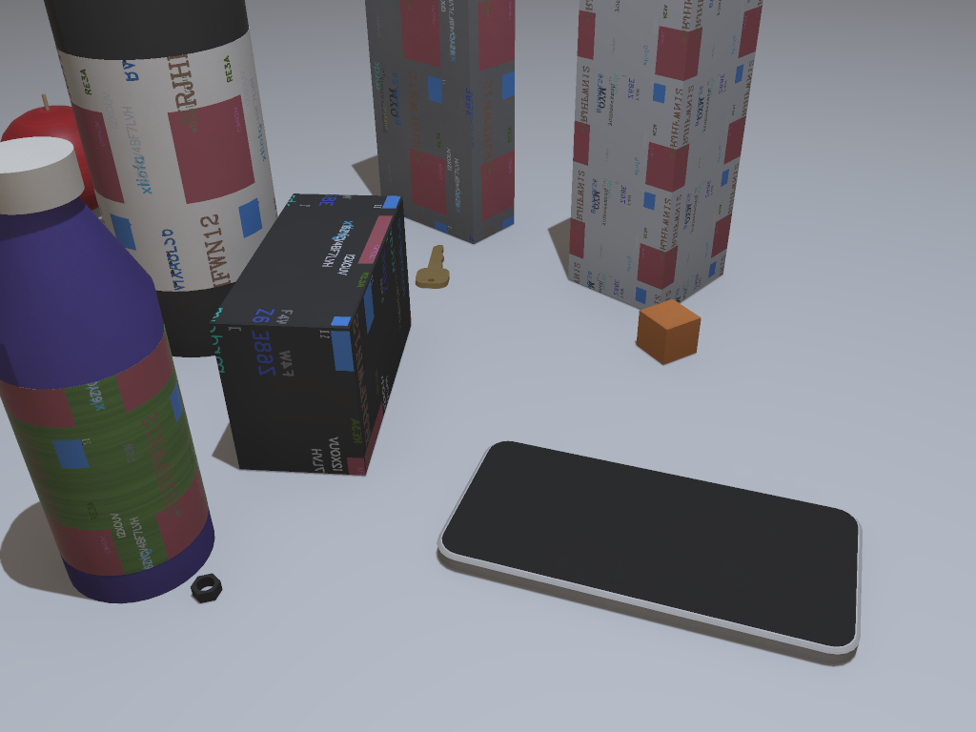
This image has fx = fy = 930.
(1) which is deeper the bottle at pixel (93, 387) or point (744, 571)
Solution: point (744, 571)
(2) How far back from the lens is the nut at pixel (204, 583) in metres? Roughly is fine. Number only.
Solution: 0.35
(3) How far is the block at pixel (668, 331) from me, looking through this camera in metres? Roughly is fine. Number only.
Solution: 0.47
(4) Let me know the depth of the phone at pixel (663, 548). (in metres) Roughly is fine. Number only.
Solution: 0.36
(5) How far are the bottle at pixel (93, 387) and the block at pixel (668, 331) from each other in metres? Roughly is fine. Number only.
Solution: 0.28
(6) So how far is the phone at pixel (663, 548) from the nut at pixel (204, 583) in metres? Roughly is fine. Number only.
Solution: 0.18
(7) Which is farther from the spot the photo was taken from, point (170, 414) or point (379, 35)?
Solution: point (379, 35)
